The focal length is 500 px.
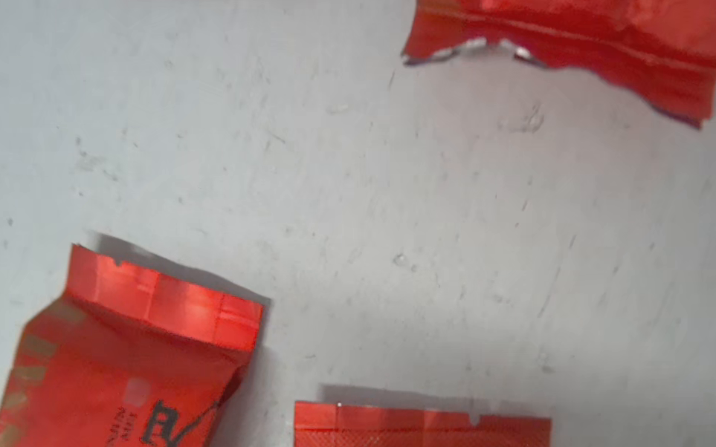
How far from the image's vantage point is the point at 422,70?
11.6 centimetres

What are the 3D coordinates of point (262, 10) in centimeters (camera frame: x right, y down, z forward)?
(-2.3, -4.6, 12.9)

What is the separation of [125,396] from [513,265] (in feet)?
0.283

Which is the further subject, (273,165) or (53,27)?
(53,27)

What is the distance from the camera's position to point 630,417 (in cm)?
9.5

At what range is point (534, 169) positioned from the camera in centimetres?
10.8

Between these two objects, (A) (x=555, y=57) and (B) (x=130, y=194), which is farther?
(B) (x=130, y=194)

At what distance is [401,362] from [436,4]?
0.215 ft

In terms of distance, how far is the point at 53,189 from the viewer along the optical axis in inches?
5.41

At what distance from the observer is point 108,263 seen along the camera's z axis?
11.9 centimetres

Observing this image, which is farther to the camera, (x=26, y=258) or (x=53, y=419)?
(x=26, y=258)

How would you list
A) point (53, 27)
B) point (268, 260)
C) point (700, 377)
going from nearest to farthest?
point (700, 377)
point (268, 260)
point (53, 27)

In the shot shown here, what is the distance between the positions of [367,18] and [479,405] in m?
0.084

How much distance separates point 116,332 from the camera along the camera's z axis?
0.111 metres

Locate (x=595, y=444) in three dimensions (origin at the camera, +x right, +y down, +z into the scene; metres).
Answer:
(0.047, 0.041, 0.095)

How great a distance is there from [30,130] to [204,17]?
2.31 inches

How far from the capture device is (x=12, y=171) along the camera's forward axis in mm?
142

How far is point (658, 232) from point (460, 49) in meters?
0.051

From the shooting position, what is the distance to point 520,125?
0.110 m

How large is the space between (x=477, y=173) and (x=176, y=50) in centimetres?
8.1

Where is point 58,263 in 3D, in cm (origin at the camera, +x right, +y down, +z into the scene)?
(-8.1, 1.1, 13.3)

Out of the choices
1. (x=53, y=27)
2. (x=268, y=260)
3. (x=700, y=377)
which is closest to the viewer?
(x=700, y=377)

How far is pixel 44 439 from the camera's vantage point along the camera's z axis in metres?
0.098
